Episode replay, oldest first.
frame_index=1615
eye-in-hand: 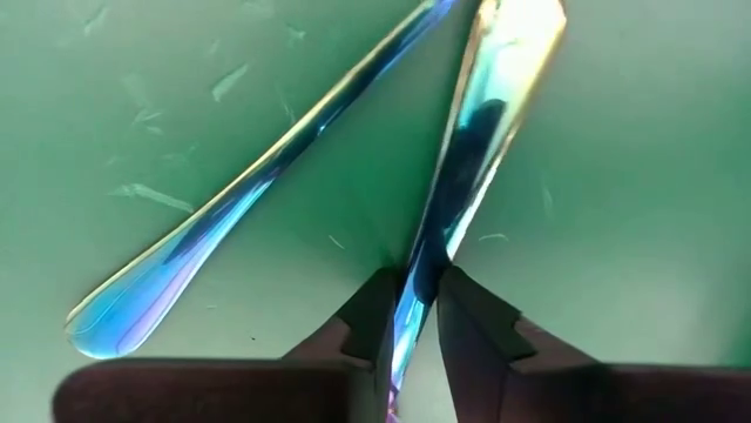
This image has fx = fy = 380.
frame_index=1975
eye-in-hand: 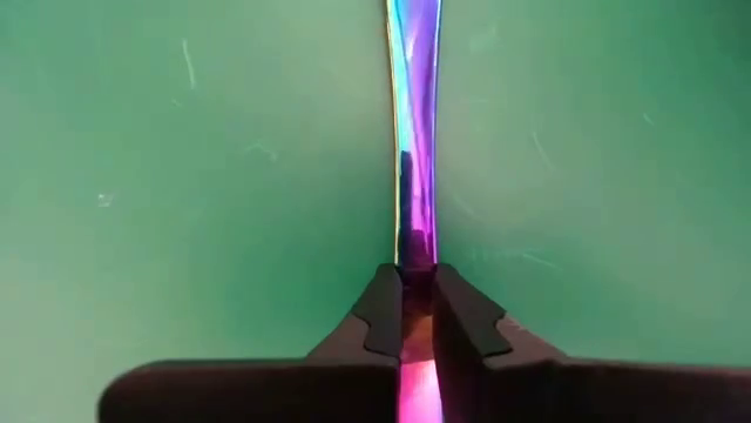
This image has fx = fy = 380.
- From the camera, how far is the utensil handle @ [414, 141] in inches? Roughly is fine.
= 4
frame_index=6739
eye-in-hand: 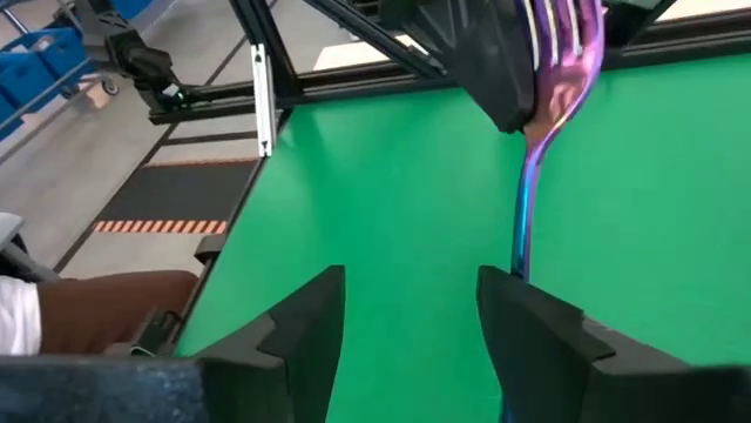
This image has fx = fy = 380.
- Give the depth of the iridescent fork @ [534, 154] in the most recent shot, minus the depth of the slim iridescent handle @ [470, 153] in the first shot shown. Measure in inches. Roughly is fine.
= 1
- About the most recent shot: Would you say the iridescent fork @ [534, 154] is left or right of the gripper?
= right
